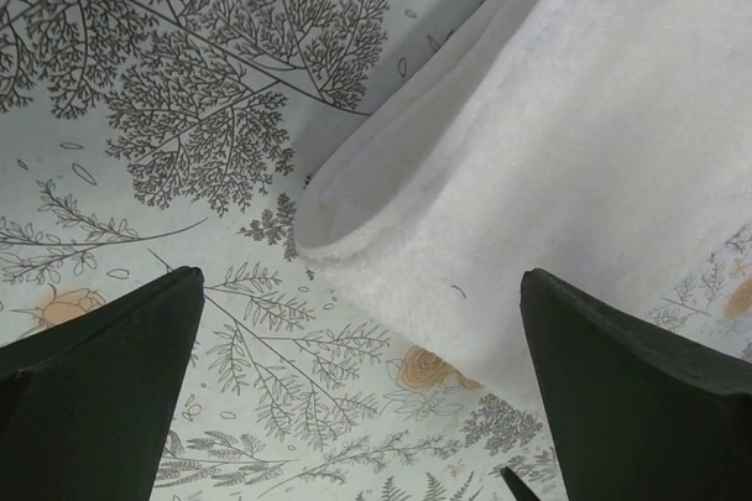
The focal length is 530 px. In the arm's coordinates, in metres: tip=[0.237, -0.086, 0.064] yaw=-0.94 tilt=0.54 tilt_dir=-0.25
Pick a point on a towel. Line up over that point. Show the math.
Towel: pixel (661, 67)
Going straight down, the gripper lands at: (301, 195)
Gap right in the image ≈ 0.159 m
Gap up in the image ≈ 0.030 m
Image right, in the arm's axes = (cos(yaw), sin(yaw)) = (cos(-0.94), sin(-0.94)) = (0.590, -0.808)
Image up, in the arm's axes = (-sin(yaw), cos(yaw)) = (0.808, 0.590)
Move = gap right × image right + gap up × image up = 0.159 × (0.590, -0.808) + 0.030 × (0.808, 0.590) = (0.118, -0.111) m
New position = tip + move = (0.237, -0.086) + (0.118, -0.111) = (0.355, -0.197) m
Length of the move = √(0.118² + (-0.111)²) = 0.162 m
Lined up before the move (within 0.02 m)? 0.162 ≥ 0.02, so no
